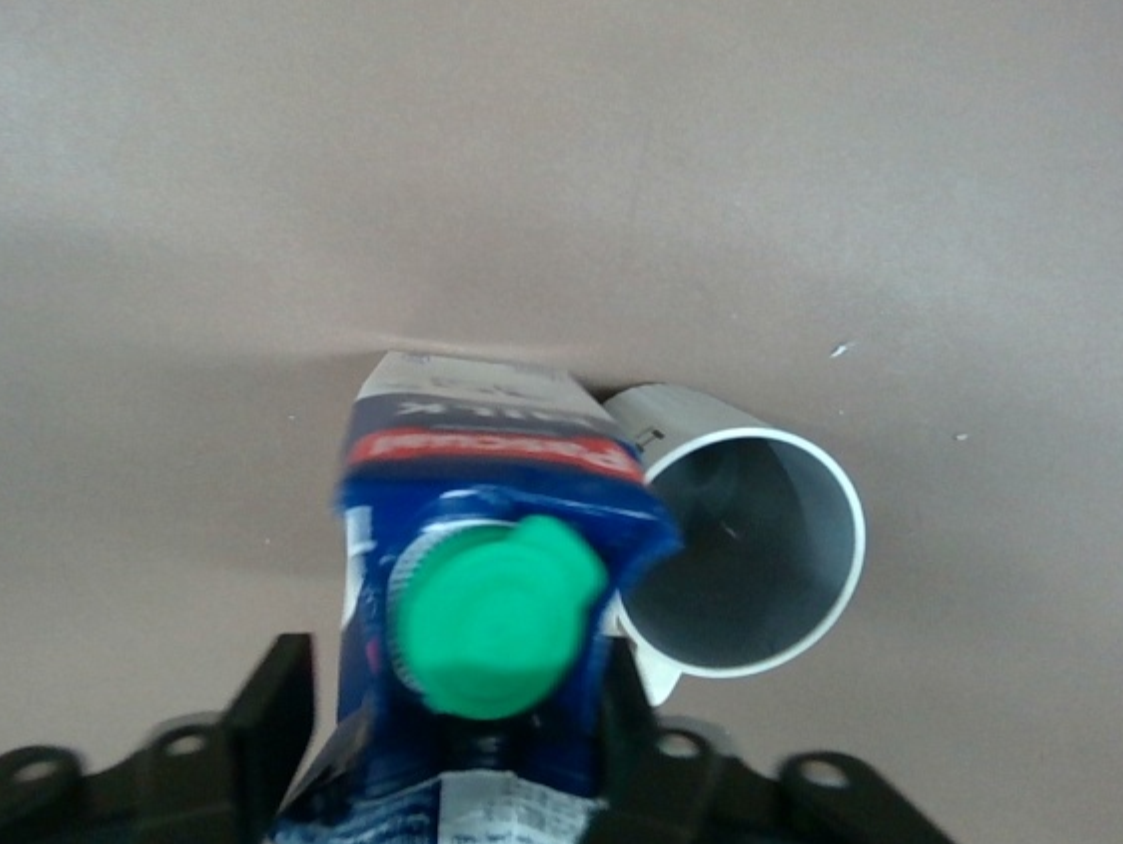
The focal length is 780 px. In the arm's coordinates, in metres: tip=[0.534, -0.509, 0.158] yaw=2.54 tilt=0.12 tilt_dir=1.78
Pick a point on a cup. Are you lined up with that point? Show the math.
Cup: pixel (762, 577)
Going straight down, the gripper lands at: (451, 703)
Error right in the image ≈ 0.104 m
Error up in the image ≈ -0.010 m, ignoring height (the point only appears above the landing spot because of the viewpoint)
Image right, in the arm's axes = (cos(yaw), sin(yaw)) = (cos(2.54), sin(2.54)) = (-0.824, 0.566)
Image up, in the arm's axes = (-sin(yaw), cos(yaw)) = (-0.566, -0.824)
Move = error right × image right + error up × image up = 0.104 × (-0.824, 0.566) + (-0.010) × (-0.566, -0.824) = (-0.080, 0.067) m
New position = tip + move = (0.534, -0.509) + (-0.080, 0.067) = (0.454, -0.442) m
Distance to move = √((-0.080)² + 0.067²) = 0.104 m
Lined up (within 0.02 m)? 0.104 ≥ 0.02, so no
